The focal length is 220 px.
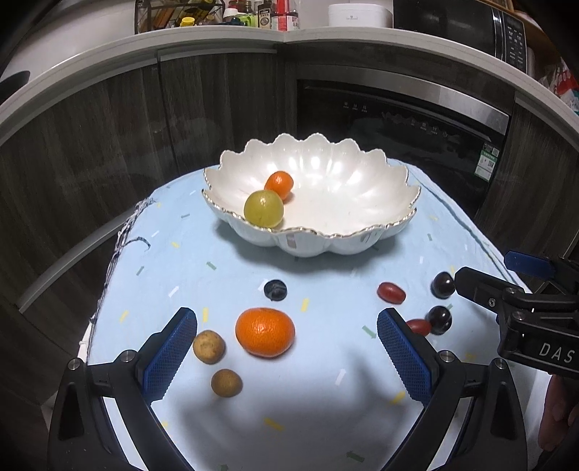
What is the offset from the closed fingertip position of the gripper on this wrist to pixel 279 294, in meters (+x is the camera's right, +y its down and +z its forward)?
(-0.007, 0.011, 0.077)

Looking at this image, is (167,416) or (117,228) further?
(117,228)

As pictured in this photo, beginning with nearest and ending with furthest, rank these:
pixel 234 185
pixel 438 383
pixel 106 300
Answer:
pixel 438 383, pixel 106 300, pixel 234 185

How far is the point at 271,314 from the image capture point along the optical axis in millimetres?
157

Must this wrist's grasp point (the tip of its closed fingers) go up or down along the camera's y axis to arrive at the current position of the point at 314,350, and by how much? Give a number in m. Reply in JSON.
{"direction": "down", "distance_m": 0.053}

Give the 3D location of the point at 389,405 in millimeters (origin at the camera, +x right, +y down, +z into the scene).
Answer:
(82, 126, 129)

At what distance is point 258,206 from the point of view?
248mm

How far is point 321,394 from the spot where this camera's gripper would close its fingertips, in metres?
0.085

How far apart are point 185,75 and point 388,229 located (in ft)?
1.681

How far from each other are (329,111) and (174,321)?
2.101ft

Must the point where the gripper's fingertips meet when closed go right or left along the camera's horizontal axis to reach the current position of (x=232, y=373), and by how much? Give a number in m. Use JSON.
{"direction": "left", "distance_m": 0.040}

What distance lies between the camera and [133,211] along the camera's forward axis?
17.01 inches

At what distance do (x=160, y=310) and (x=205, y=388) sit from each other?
95 millimetres

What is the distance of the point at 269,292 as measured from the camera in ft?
0.680

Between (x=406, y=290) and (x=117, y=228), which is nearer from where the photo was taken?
(x=406, y=290)

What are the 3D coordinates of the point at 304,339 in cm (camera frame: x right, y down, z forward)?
(1.5, 8.0, 18.0)

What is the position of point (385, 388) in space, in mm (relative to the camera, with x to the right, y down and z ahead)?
(81, 115, 141)

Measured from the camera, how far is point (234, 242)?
10.54 inches

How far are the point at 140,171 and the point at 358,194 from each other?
1.503ft

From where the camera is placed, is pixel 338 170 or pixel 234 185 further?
pixel 338 170

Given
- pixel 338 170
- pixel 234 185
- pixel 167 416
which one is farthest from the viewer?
pixel 338 170

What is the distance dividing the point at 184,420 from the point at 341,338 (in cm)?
15.1

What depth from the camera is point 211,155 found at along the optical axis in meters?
0.533

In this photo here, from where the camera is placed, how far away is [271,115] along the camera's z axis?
0.603 meters

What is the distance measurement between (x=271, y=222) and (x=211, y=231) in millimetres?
87

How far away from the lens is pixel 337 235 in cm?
18.4

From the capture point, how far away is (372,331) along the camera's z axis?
0.181m
